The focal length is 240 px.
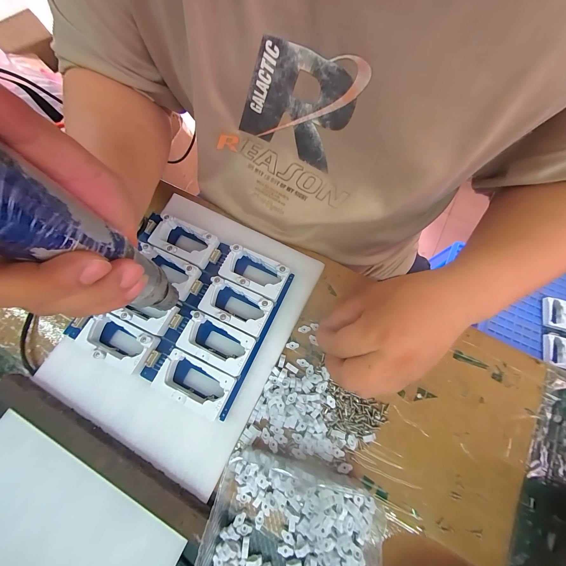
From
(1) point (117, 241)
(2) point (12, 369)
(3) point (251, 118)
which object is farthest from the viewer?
(2) point (12, 369)

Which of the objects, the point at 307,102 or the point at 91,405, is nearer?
the point at 307,102

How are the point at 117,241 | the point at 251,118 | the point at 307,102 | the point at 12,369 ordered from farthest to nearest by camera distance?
the point at 12,369 > the point at 251,118 > the point at 307,102 > the point at 117,241

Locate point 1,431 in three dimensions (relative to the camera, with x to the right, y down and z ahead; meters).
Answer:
(-0.264, 0.140, 0.226)

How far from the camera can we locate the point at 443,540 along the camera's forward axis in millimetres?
211

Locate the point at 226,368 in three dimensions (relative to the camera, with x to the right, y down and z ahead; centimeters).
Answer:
(-5.4, 8.1, 22.8)

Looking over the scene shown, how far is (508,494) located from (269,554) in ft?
0.72

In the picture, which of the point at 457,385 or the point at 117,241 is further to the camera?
the point at 457,385

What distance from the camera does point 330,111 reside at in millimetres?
197

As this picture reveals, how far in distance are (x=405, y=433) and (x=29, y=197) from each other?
1.047ft

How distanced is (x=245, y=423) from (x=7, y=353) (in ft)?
0.89

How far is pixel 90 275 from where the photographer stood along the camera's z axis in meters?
0.12

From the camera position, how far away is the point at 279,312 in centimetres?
26.2

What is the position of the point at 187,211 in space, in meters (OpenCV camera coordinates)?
(-0.121, -0.091, 0.307)

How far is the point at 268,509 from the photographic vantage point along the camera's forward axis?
21.3 centimetres

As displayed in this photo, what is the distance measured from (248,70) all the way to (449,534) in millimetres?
425

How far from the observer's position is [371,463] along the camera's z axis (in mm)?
228

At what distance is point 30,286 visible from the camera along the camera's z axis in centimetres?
10.5

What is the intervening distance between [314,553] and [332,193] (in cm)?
31.9

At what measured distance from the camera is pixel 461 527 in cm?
21.2

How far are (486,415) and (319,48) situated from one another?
0.35 m

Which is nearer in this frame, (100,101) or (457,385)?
(100,101)

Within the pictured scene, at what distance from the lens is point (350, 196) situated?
24.0cm
